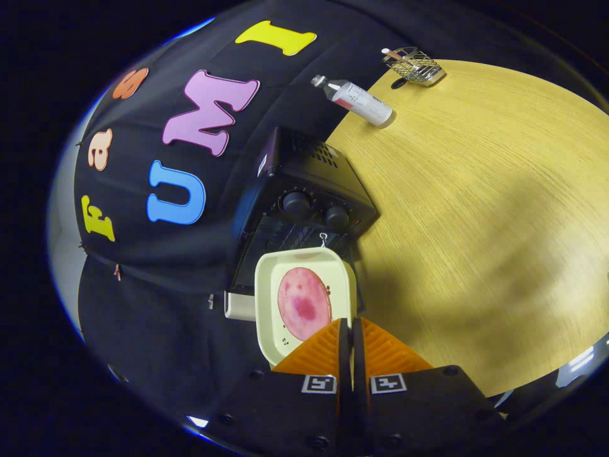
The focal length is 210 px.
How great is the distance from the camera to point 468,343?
137mm

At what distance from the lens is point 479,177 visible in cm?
17.5

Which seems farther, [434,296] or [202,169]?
[202,169]

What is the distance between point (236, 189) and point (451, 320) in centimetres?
87.6

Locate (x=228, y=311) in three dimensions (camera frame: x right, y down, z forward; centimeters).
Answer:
(-26.9, 31.0, 61.6)

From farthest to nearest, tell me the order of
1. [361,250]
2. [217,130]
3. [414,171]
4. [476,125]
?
[217,130], [361,250], [414,171], [476,125]

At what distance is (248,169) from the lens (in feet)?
2.608

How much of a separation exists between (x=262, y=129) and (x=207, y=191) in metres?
0.375

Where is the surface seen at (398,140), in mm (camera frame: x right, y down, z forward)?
(163, -190, 322)

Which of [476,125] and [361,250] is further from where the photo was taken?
[361,250]

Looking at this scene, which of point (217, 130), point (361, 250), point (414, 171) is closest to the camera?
point (414, 171)

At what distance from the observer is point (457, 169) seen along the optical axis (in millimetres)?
206

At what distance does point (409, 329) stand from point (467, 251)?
14.1 cm

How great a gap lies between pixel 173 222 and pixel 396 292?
102.7cm

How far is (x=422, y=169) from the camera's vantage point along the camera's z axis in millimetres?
261

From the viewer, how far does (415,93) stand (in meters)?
0.300

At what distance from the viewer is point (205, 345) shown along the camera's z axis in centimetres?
68.9

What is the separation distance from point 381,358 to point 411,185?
0.278 meters

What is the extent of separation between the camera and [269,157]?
286 mm

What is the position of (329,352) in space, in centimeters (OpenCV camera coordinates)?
(1.0, 7.7, 9.3)

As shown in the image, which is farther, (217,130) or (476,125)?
(217,130)

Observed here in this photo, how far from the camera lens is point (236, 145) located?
71.3 centimetres

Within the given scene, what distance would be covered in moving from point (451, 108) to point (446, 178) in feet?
0.510
